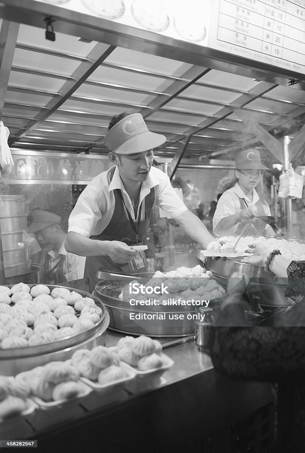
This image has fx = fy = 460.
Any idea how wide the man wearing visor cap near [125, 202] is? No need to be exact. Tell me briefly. It's about 0.6 m across.
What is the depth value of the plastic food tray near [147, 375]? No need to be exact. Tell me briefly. I'd say 1.3 m.
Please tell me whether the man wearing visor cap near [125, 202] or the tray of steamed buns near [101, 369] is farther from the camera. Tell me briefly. Looks like the man wearing visor cap.
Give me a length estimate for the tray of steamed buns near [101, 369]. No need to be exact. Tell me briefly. It comes to about 0.2 m.
